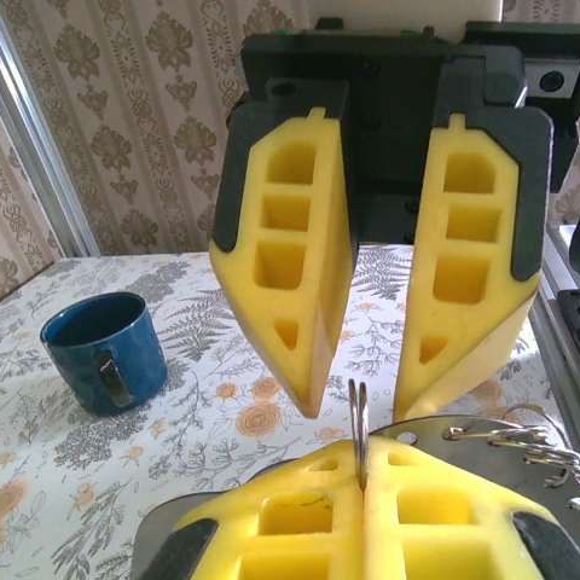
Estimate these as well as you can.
| the dark blue mug separation from fingertips | 36cm |
